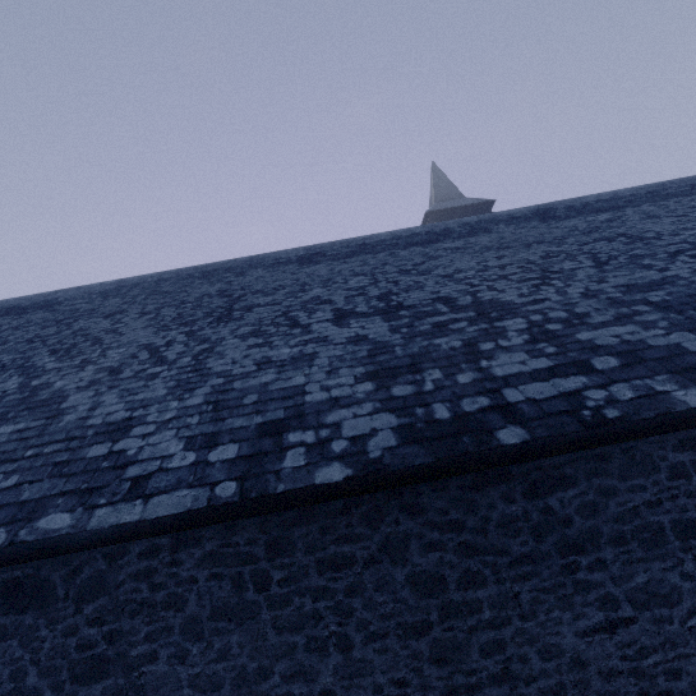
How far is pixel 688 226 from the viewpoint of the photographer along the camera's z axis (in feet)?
30.6

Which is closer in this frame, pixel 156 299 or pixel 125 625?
pixel 125 625

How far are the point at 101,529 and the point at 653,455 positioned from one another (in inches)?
234

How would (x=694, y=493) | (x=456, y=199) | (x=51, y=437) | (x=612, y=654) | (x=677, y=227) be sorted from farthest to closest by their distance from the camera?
(x=456, y=199) → (x=677, y=227) → (x=51, y=437) → (x=694, y=493) → (x=612, y=654)

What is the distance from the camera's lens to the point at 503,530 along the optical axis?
14.5 ft

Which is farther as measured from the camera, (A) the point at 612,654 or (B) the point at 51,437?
(B) the point at 51,437

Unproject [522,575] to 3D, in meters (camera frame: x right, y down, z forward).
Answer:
(1.80, 2.33, 4.33)

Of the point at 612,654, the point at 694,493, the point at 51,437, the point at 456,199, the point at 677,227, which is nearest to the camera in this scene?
the point at 612,654

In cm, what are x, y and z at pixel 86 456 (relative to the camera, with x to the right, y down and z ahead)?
(-340, 140, 543)

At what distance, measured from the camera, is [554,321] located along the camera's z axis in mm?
6521

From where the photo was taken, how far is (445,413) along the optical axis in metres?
5.06

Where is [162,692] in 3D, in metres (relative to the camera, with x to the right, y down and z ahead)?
(-1.81, 3.36, 4.21)

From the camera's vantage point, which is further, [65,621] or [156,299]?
[156,299]

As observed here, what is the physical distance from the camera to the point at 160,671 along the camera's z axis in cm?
425

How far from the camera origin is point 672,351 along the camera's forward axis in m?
5.37

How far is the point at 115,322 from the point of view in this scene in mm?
9345

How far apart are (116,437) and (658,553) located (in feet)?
21.5

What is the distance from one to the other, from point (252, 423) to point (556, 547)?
377 centimetres

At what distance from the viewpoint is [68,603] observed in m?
4.40

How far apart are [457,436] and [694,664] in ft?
9.91

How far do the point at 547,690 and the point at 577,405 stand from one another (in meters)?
2.82

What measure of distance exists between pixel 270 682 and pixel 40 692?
7.43 ft

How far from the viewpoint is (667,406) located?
456cm
